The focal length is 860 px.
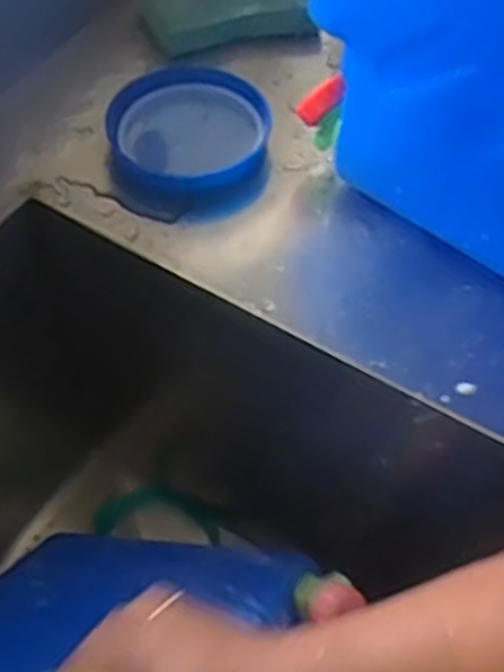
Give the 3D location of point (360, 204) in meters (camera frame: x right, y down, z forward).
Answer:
(0.078, -0.094, 0.621)

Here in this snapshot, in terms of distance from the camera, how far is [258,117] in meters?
0.656

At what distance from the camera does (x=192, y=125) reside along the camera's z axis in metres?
0.666

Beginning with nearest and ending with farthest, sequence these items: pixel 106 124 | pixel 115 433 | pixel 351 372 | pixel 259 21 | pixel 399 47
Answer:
pixel 399 47 → pixel 351 372 → pixel 106 124 → pixel 259 21 → pixel 115 433

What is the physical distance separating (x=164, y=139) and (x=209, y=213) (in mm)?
85

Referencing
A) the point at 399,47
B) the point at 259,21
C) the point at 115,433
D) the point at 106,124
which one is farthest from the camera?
the point at 115,433

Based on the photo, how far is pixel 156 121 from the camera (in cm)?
66.0

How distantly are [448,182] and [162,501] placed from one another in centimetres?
50.0

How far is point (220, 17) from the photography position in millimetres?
709

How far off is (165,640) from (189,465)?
0.429 m

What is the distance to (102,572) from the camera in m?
0.644

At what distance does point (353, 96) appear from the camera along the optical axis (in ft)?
1.820

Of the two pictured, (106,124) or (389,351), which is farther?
(106,124)

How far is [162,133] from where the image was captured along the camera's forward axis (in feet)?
2.170

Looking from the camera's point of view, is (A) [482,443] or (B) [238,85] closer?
(A) [482,443]

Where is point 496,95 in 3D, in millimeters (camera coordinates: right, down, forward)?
(128, -126, 456)

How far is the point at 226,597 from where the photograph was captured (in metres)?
0.586

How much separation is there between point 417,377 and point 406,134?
0.489ft

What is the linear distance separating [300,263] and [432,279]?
0.091 m

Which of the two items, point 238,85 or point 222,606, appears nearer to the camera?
point 222,606

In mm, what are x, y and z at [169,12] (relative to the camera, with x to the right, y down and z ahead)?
(-69, -268, 718)

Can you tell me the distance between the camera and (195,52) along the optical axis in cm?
70.7

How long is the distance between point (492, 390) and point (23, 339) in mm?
526
